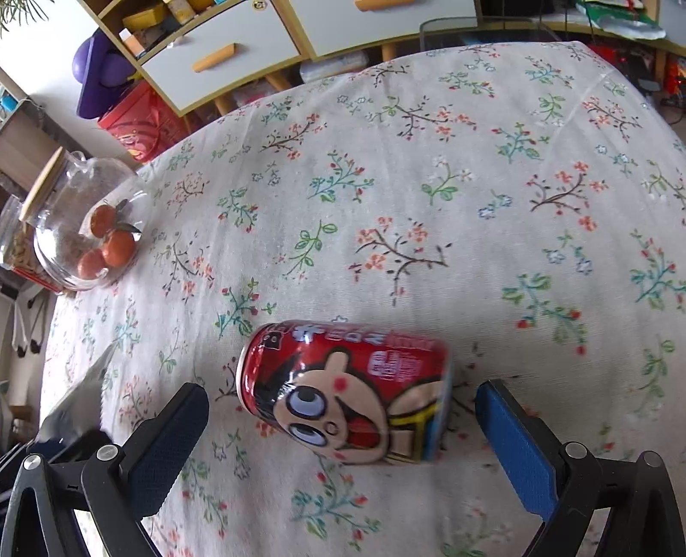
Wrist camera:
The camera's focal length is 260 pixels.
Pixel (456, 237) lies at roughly 14.1cm from the camera.
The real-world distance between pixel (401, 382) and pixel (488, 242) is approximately 9.2cm.
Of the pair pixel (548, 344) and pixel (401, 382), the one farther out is pixel (548, 344).
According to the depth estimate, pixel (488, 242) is 13.3cm from the camera.
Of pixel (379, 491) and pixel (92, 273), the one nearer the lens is pixel (379, 491).
